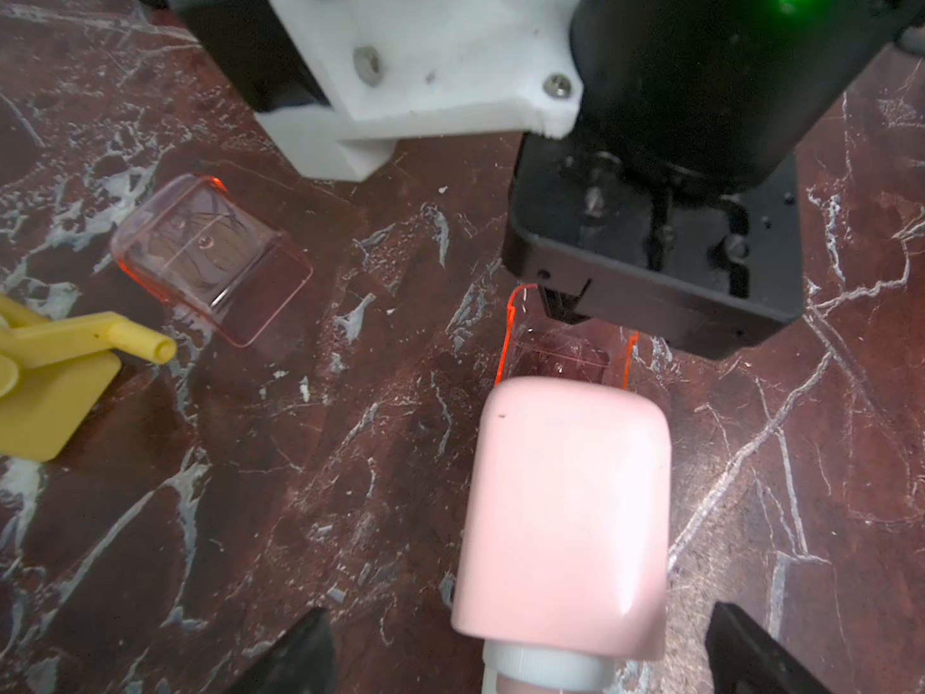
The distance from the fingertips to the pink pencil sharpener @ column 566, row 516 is 1.0 inches.
